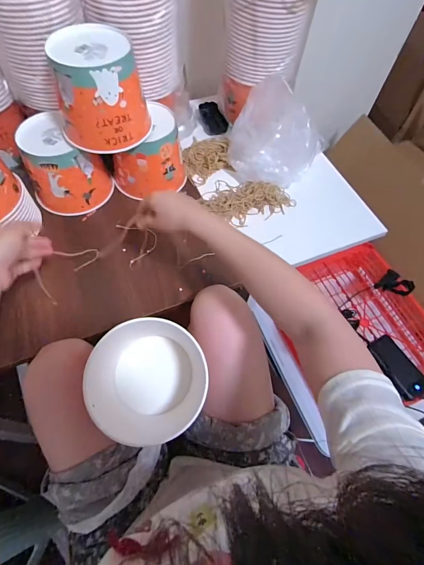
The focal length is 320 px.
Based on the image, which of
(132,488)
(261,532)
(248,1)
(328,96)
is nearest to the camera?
(261,532)

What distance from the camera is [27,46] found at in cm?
53.9

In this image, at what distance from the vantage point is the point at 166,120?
2.092ft

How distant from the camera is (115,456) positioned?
48.4 cm

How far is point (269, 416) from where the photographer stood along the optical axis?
20.84 inches

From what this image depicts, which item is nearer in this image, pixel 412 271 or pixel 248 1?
pixel 248 1

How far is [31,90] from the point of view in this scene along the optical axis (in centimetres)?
59.9

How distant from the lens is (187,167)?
0.75 m

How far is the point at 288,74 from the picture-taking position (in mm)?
700

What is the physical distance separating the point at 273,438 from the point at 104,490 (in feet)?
0.88

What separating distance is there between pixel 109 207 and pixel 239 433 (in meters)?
0.53

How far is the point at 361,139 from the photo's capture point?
116.1 cm

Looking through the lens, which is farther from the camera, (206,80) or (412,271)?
(412,271)

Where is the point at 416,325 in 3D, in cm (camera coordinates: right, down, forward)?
(60.8, 12.8, 95.4)

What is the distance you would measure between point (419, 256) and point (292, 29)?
833mm

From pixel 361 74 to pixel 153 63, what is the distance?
0.94m

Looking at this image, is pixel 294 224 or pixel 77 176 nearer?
pixel 77 176

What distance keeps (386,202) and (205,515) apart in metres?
1.18

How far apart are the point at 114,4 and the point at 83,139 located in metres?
0.22

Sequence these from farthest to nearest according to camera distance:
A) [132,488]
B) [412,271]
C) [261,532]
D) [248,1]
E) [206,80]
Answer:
[412,271]
[206,80]
[248,1]
[132,488]
[261,532]

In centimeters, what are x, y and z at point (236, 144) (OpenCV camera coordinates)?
(5.4, -30.7, 71.2)

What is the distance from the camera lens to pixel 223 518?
341mm

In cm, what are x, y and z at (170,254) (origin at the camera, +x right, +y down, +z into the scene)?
(-8.2, -5.5, 63.4)
